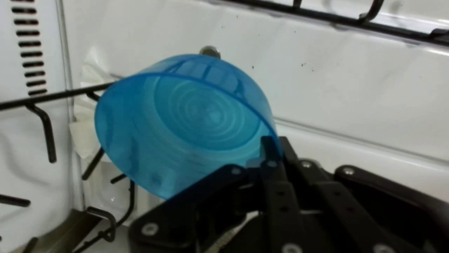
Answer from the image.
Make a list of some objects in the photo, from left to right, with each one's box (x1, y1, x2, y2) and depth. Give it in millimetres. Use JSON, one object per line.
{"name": "black metal stove grate", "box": [0, 0, 449, 253], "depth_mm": 216}
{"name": "white paper towel", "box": [69, 54, 119, 162], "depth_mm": 364}

